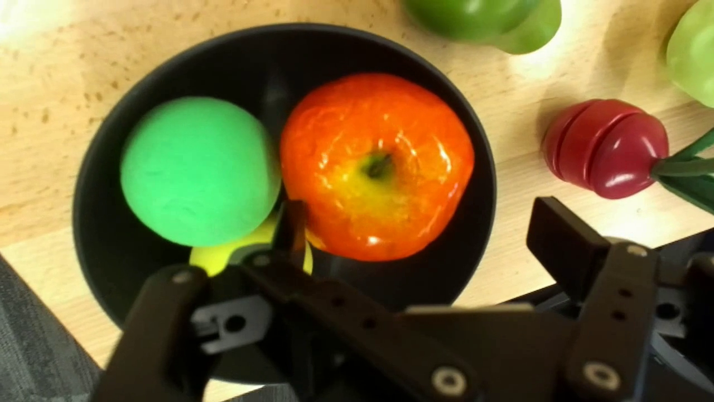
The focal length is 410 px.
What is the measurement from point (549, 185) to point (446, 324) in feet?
0.666

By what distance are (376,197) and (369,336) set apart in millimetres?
76

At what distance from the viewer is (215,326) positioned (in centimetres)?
11.1

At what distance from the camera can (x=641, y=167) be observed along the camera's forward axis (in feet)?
0.665

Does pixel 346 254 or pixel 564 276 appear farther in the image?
pixel 346 254

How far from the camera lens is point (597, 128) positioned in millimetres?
207

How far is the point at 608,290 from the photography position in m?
0.093

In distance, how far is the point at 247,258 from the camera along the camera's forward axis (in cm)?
11.3

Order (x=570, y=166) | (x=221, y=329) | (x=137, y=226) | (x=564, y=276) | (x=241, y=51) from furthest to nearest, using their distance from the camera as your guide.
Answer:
(x=570, y=166), (x=137, y=226), (x=241, y=51), (x=564, y=276), (x=221, y=329)

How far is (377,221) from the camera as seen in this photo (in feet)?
0.492

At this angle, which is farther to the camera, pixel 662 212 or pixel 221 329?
pixel 662 212

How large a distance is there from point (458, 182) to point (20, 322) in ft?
4.892

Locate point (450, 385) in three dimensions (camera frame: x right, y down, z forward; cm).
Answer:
(1.5, 3.0, 6.8)

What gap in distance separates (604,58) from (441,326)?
211 mm

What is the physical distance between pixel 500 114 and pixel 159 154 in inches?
6.90

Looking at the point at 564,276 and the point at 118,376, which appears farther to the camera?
the point at 564,276

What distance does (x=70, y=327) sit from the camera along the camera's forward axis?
0.234 metres

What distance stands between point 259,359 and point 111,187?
10.7 cm

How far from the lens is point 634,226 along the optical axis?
29.6cm

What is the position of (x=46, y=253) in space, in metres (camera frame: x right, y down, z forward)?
(-0.161, 0.026, 0.211)

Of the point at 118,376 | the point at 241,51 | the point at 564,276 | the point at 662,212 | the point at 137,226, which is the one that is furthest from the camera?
the point at 662,212

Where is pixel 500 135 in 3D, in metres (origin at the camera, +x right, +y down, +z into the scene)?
(0.082, -0.039, 0.236)

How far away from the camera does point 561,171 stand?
0.749ft
